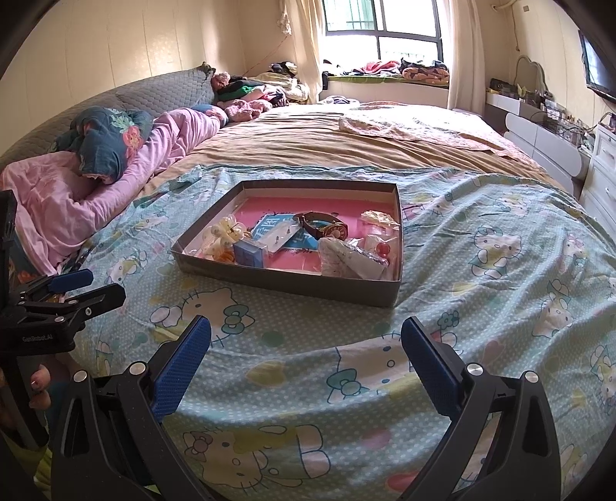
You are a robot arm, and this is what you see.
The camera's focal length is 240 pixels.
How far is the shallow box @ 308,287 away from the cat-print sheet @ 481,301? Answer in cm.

Approximately 20.4 centimetres.

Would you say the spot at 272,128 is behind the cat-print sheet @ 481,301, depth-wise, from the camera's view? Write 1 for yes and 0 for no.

1

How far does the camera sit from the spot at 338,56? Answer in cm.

Roughly 232.1 centimetres from the viewpoint.

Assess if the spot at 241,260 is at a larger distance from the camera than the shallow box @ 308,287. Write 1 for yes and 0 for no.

1

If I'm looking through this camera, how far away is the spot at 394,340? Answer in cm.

19.5 centimetres or so.

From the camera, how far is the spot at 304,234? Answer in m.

The depth is 0.348 metres.

